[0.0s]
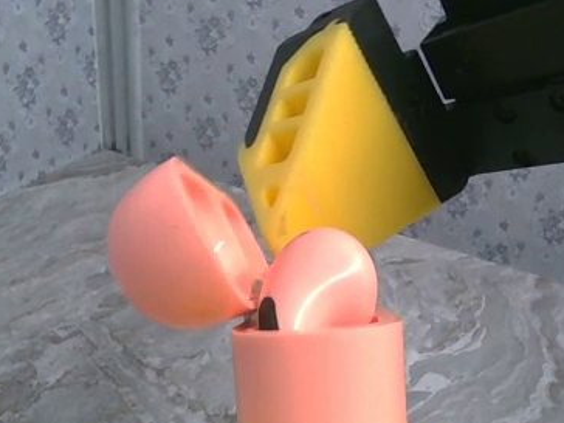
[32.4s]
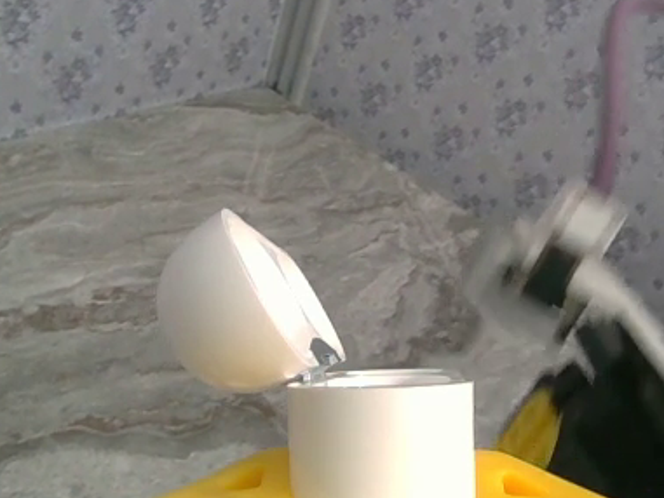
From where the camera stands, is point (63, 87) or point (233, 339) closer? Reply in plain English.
Of the two, point (63, 87) and point (233, 339), the one nearest the camera is point (233, 339).
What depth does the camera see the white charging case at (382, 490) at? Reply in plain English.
The distance from the camera to the white charging case at (382, 490) is 6.9 cm.
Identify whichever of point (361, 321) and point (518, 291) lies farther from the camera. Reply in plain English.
Checking point (361, 321) against point (518, 291), the farther from the camera turns out to be point (361, 321).
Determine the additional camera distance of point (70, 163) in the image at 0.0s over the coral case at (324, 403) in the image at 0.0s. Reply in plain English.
Compared with the coral case at (324, 403) in the image at 0.0s, point (70, 163) in the image at 0.0s is farther from the lens by 73.0 cm.
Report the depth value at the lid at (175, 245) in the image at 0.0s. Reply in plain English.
The distance between the lens and the lid at (175, 245) in the image at 0.0s is 6.8 cm.
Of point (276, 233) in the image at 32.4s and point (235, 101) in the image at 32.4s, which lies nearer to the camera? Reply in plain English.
In the depth comparison of point (276, 233) in the image at 32.4s and point (235, 101) in the image at 32.4s, the closer one is point (276, 233) in the image at 32.4s.
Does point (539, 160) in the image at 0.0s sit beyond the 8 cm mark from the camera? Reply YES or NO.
YES
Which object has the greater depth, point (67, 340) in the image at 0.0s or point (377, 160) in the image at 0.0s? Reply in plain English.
Between point (67, 340) in the image at 0.0s and point (377, 160) in the image at 0.0s, the greater distance from the camera belongs to point (67, 340) in the image at 0.0s.
